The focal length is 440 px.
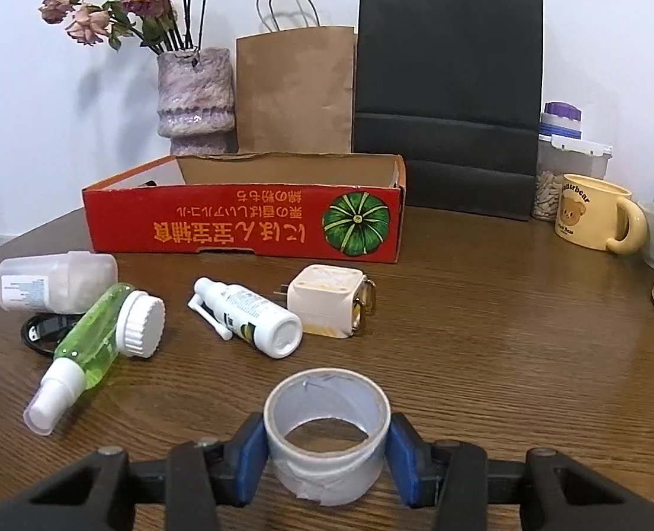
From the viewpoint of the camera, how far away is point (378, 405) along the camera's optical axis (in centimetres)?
13.6

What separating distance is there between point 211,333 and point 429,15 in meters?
0.503

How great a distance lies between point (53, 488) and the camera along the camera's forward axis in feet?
0.211

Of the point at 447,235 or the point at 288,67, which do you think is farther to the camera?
the point at 288,67

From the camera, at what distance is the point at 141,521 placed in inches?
5.44

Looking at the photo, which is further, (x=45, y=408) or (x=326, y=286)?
(x=326, y=286)

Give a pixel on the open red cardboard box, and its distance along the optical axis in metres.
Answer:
[244,224], 0.405 metres

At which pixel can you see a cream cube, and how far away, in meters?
(330, 301), 0.272 meters

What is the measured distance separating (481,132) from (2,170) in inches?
48.70

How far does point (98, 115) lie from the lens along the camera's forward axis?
855 millimetres

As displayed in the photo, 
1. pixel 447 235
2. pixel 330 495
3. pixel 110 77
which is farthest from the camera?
pixel 110 77

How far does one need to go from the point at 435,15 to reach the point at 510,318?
437mm

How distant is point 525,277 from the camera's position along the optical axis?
0.382 m

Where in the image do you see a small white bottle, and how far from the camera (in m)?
(250, 315), 0.258 m

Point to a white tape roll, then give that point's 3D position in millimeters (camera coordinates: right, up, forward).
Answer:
(327, 440), at (0, -79, 190)

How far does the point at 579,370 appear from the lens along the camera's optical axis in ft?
0.800

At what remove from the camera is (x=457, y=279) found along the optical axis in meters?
0.374

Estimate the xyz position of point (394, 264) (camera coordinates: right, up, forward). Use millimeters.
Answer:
(62, 1, 400)

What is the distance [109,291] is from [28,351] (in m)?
0.080

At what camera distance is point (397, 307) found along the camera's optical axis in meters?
0.322

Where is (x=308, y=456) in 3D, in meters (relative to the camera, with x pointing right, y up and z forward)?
(-0.005, -0.054, 0.116)
